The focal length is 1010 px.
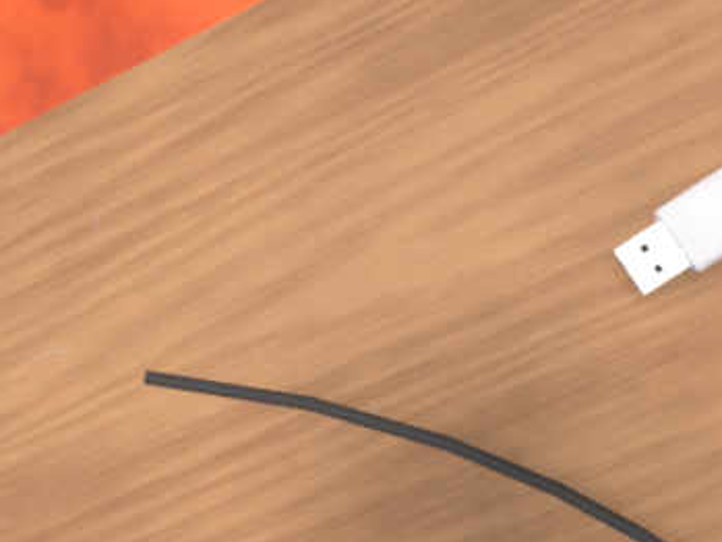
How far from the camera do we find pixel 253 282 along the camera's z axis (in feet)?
0.78

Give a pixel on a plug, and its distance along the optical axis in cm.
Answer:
(700, 226), 21.5 cm

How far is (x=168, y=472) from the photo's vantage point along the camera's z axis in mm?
239

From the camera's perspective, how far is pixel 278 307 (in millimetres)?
238

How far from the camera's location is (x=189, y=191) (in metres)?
0.24

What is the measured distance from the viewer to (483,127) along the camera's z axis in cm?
23.3
